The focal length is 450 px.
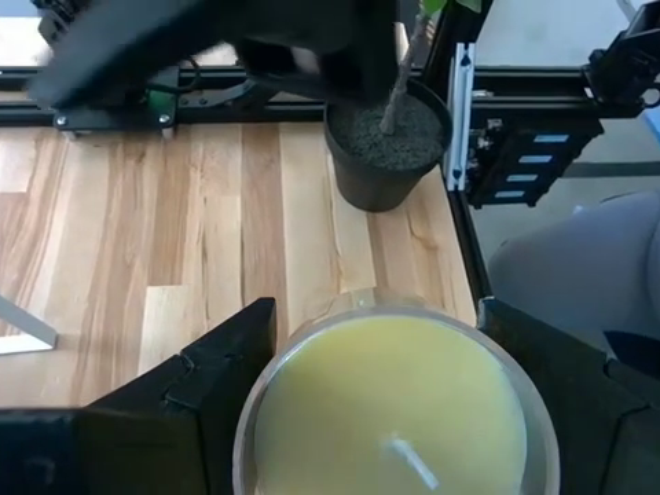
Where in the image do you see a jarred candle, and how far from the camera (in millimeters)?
(396, 404), 67 millimeters

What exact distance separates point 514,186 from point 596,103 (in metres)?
0.16

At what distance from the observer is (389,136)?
1.380ft

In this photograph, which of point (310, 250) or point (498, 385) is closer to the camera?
point (498, 385)

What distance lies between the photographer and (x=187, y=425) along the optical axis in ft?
0.20

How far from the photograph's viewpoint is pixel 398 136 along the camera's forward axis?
0.42m

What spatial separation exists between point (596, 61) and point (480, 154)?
18.2 cm

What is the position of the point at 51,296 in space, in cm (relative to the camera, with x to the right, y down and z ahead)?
(-26.0, 4.6, 41.7)

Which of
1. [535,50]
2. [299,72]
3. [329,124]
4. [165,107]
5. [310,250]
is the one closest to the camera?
[299,72]

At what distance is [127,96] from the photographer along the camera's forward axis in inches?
19.69

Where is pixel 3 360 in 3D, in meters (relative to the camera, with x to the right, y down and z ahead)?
(-0.283, 0.099, 0.386)

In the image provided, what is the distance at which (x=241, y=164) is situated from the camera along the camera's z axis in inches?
19.92

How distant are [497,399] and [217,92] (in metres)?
0.52

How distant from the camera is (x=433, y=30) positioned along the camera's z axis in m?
0.47

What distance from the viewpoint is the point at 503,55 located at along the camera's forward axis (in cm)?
190.8

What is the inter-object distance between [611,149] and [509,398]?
213.9cm

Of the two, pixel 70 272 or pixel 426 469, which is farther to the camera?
pixel 70 272

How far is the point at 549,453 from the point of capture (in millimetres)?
76
